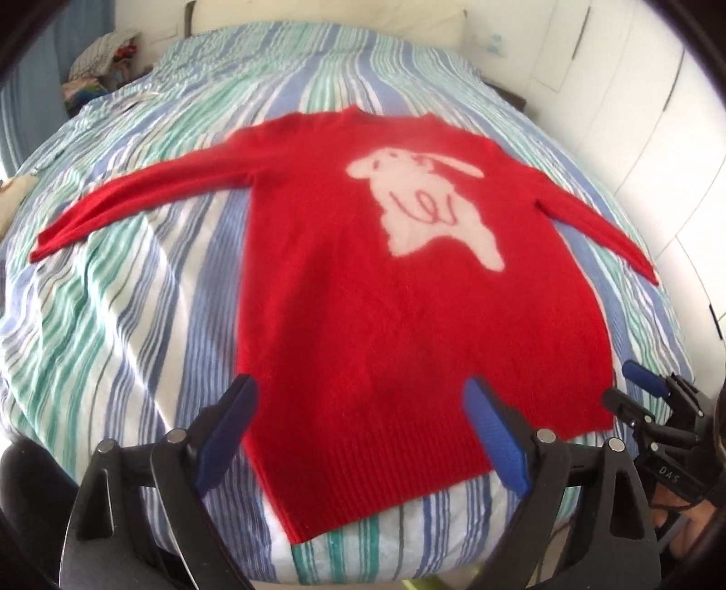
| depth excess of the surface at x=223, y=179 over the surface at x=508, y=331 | 54 millimetres |
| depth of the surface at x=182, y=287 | 179 millimetres |
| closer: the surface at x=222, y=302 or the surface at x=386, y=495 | the surface at x=386, y=495 |
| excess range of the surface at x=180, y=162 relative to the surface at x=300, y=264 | 52 millimetres |
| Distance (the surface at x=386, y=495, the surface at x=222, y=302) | 162 millimetres |
